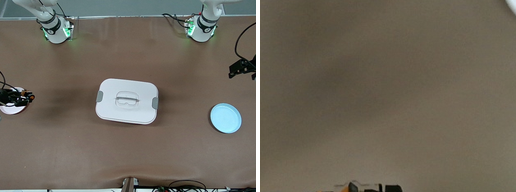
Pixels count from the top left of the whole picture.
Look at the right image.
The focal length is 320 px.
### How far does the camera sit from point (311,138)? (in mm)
~441 mm

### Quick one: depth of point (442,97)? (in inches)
~16.1 in

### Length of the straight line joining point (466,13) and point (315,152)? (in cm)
~27.7 cm

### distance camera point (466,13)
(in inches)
~13.6 in

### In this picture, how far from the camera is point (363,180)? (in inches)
~19.6 in

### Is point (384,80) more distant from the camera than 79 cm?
no

